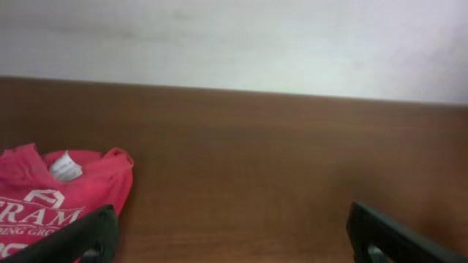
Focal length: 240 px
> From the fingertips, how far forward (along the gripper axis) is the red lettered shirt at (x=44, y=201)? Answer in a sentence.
The red lettered shirt at (x=44, y=201) lies ahead of the gripper tips, along the gripper axis, by 147 mm.
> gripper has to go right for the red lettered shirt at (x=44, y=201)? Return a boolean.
false
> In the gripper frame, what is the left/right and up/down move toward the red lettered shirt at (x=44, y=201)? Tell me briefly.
Shift 229 mm to the left and 129 mm down.
